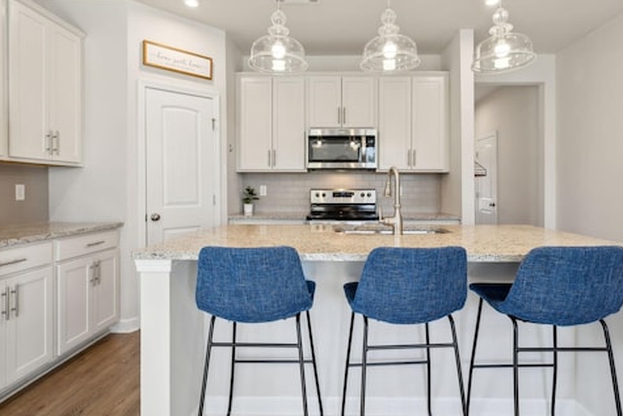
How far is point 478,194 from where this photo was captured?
21.5 ft

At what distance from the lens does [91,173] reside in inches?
125

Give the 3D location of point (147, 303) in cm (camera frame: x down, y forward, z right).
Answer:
(40, 165, -68)

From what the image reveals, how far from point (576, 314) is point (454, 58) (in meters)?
3.02

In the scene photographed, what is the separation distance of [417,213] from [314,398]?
2.70 m

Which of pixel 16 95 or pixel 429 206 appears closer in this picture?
pixel 16 95

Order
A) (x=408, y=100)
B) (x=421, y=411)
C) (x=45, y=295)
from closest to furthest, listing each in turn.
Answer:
(x=421, y=411), (x=45, y=295), (x=408, y=100)

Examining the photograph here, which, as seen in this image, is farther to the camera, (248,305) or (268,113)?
(268,113)

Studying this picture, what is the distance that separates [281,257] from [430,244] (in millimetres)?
699

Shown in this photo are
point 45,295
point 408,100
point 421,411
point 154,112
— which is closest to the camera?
point 421,411

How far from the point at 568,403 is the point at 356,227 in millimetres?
1405

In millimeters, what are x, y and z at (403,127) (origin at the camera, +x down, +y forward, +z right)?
(-850, 3998, 975)

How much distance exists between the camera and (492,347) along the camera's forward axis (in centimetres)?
193

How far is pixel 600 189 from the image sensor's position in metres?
3.54

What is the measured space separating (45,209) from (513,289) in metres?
3.38

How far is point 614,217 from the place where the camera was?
3.37 metres

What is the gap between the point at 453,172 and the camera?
3845mm

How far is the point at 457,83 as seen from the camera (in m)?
3.67

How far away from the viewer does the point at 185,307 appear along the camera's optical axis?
181cm

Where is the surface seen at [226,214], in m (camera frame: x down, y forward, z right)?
(0.06, 3.75, -0.82)

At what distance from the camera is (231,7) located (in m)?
3.16

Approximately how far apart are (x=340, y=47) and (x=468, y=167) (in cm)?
185

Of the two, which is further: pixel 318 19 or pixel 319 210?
pixel 319 210
